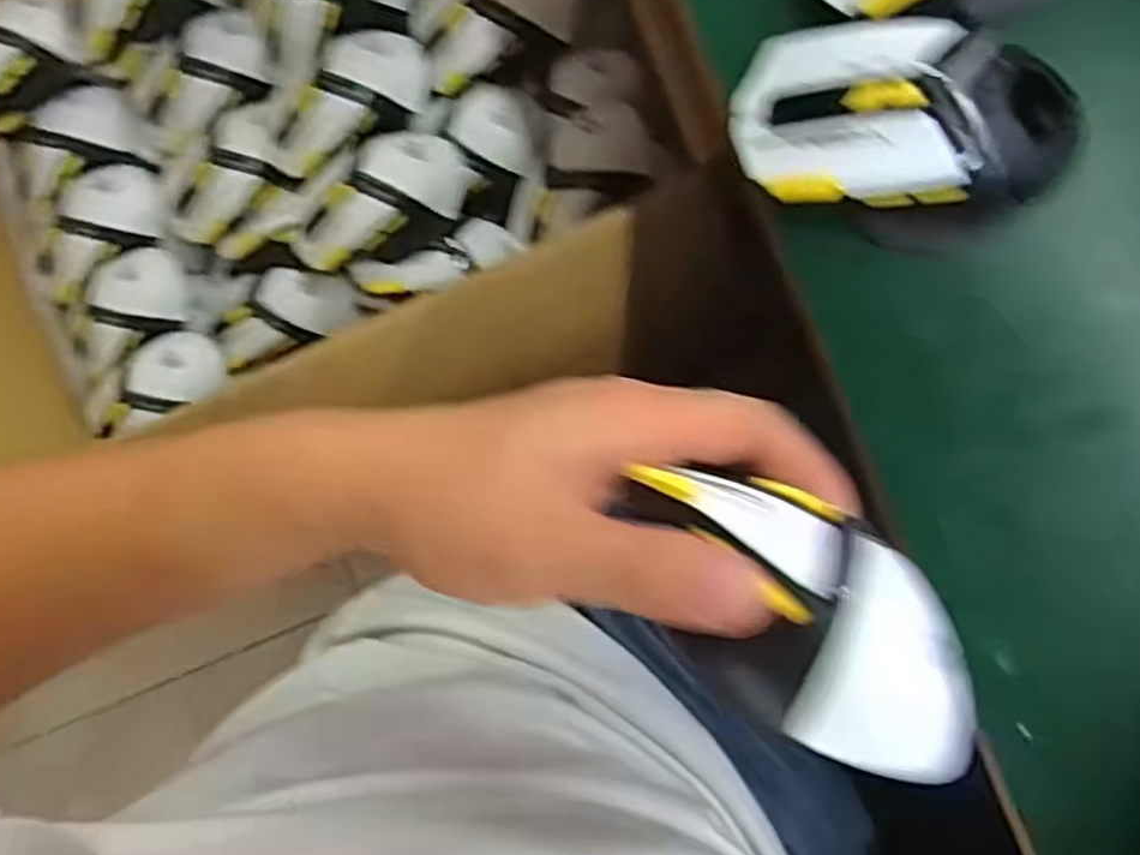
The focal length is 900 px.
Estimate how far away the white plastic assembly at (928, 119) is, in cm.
31.4
